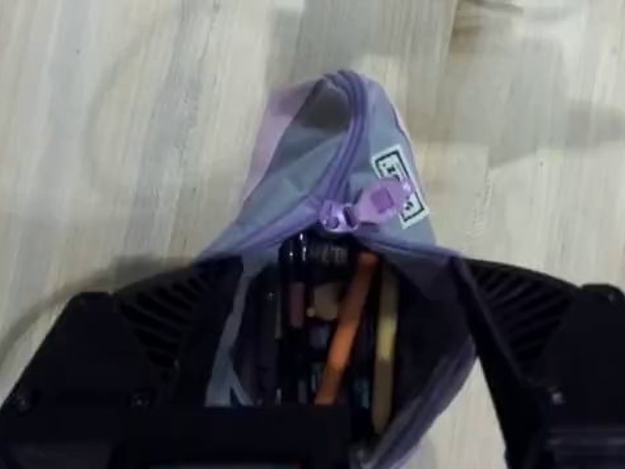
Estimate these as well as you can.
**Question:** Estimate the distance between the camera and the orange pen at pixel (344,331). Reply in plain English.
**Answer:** It's roughly 22.0cm from the lens.

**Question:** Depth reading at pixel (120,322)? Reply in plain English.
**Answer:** That's 15.8cm.

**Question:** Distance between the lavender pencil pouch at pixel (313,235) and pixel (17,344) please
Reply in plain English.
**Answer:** Roughly 16.6cm in a straight line.

